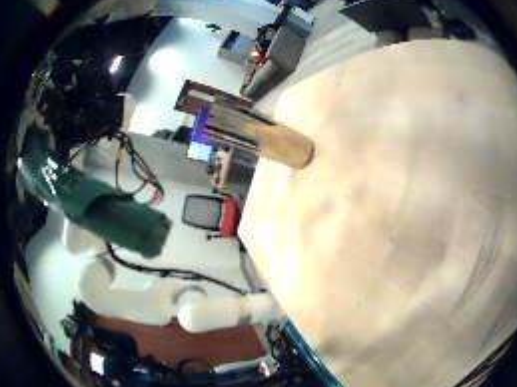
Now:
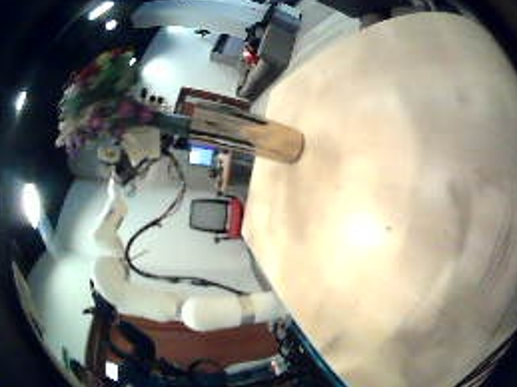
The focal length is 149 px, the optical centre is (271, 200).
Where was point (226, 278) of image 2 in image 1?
[218, 273]
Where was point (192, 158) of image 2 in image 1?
[190, 153]
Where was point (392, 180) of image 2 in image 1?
[397, 195]
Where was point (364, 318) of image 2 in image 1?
[362, 321]
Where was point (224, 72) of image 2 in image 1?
[231, 70]
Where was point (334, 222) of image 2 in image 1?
[338, 229]
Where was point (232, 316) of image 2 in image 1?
[228, 316]
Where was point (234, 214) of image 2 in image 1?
[228, 213]
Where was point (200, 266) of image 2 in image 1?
[192, 260]
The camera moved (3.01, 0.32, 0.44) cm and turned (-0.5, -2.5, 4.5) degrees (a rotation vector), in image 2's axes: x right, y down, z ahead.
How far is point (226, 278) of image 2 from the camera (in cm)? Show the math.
Match in image 1: (218, 273)
Lens distortion: too large to triangulate
Depth ≈ 180.6 cm
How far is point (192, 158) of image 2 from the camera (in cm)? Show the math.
Match in image 1: (190, 153)
Lens distortion: too large to triangulate
Depth ≈ 186.4 cm
